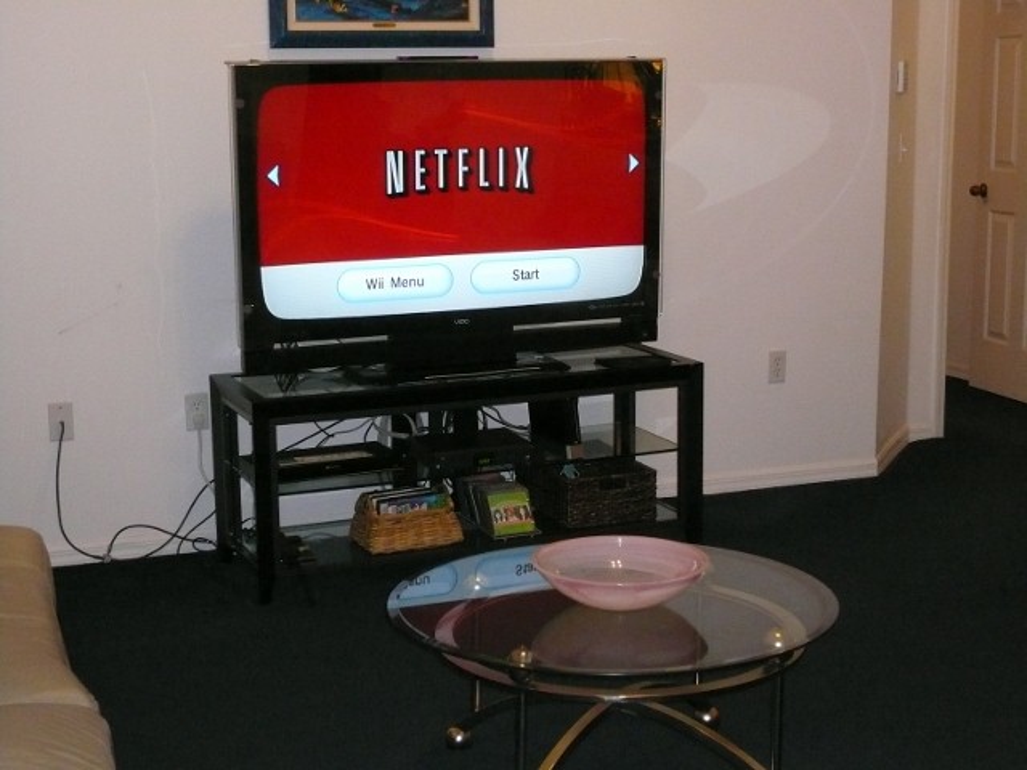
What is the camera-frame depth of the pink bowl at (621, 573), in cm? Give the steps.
Opposite edges: (533, 565), (710, 565)
Physical size across the line of sight ≈ 36.2 cm
Size in pixels = 710 − 533 = 177 px
Focal length ≈ 1720 px
Depth = focal length × physical size ÷ size in pixels = 1720 × 36.2 ÷ 177 = 351.8 cm
